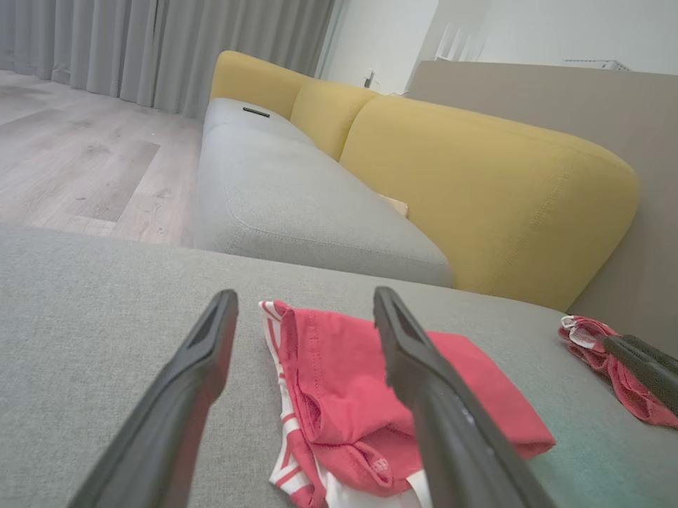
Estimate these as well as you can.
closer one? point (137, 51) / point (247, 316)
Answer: point (247, 316)
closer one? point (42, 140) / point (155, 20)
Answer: point (42, 140)
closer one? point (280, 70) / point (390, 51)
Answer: point (390, 51)
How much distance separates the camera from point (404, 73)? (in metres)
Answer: 1.94 metres
